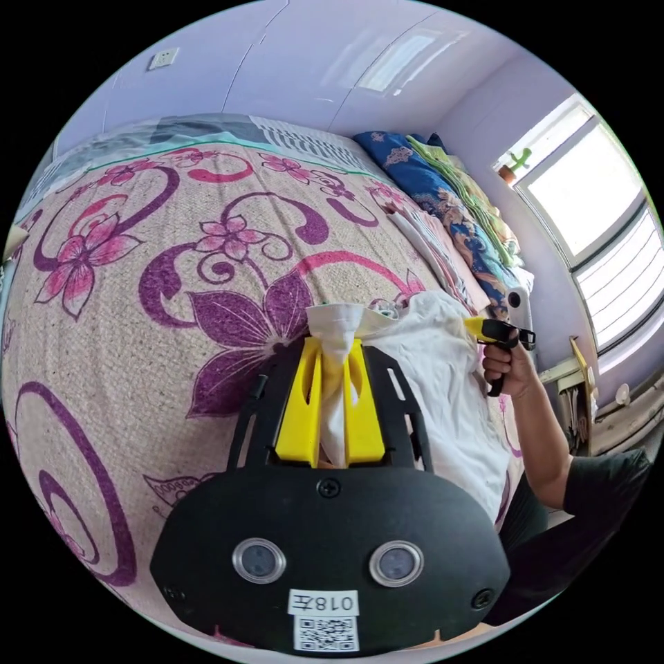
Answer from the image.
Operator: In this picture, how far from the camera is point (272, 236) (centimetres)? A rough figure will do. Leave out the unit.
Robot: 25
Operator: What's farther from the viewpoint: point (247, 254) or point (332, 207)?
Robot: point (332, 207)
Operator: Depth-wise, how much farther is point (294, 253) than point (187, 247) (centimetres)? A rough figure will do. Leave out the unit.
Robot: 8
